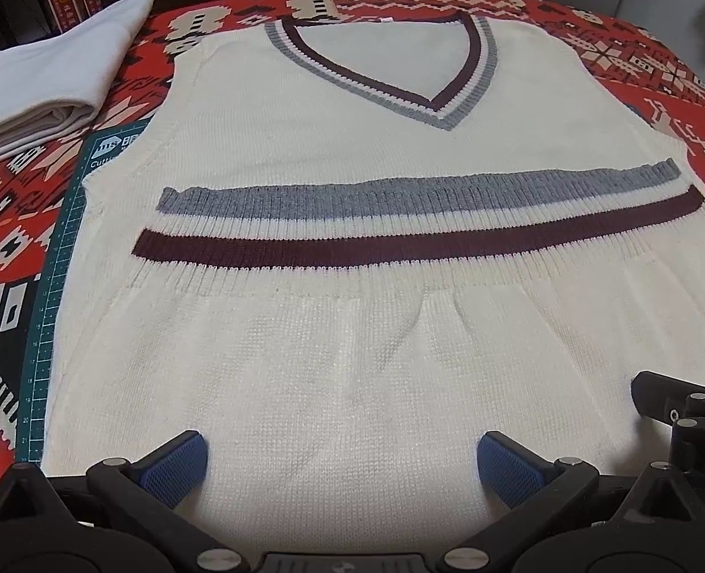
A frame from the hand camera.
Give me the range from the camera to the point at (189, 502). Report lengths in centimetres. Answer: Estimated at 13.1 centimetres.
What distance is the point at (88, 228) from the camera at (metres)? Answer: That's 0.194 metres.
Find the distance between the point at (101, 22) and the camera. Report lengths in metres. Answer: The point at (101, 22) sits about 0.328 metres away.
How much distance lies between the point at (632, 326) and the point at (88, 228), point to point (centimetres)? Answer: Around 27.9 centimetres.
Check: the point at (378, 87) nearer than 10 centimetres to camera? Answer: nope
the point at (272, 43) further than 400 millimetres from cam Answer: nope
